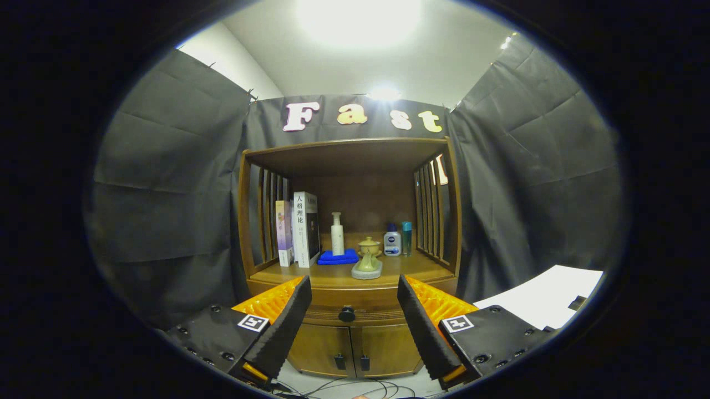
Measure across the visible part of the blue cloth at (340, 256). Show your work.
Actual span ≈ 12.5 cm
Endpoints: (319, 258), (358, 255)
Span in pixels = √((358 − 319)² + (258 − 255)²) = 39 px
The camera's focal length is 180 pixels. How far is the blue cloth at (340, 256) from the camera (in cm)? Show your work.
Distance = focal length × actual span / span in pixels = 180 × 12.5 / 39 = 57.7 cm
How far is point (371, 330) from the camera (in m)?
0.344
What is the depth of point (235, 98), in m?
0.905
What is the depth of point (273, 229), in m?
0.546
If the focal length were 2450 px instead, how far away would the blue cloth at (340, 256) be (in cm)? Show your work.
Distance = focal length × actual span / span in pixels = 2450 × 12.5 / 39 = 785.3 cm
